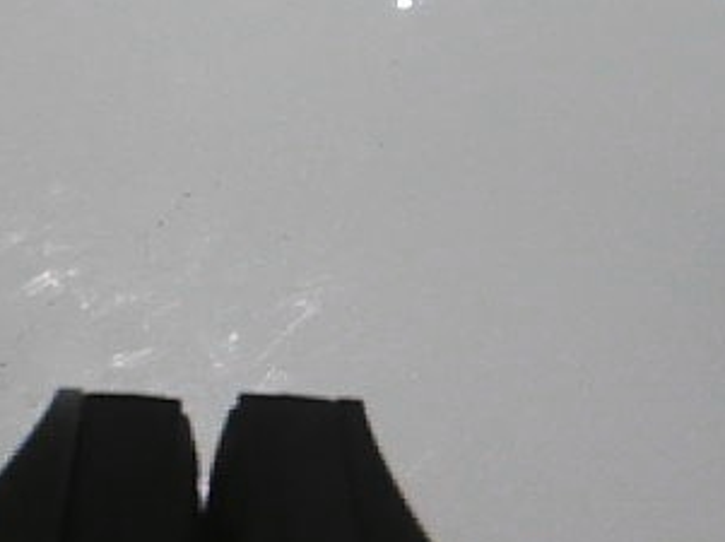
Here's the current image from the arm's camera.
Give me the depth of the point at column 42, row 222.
approximately 429 millimeters
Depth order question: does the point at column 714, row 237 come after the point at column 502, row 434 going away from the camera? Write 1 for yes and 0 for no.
1
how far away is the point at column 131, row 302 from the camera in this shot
approximately 407 millimeters
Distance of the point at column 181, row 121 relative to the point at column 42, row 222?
approximately 74 millimeters
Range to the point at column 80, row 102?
approximately 474 millimeters
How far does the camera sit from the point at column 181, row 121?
approximately 468 millimeters
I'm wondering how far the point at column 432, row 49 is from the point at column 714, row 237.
approximately 140 millimeters
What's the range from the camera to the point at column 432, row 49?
approximately 503 millimeters
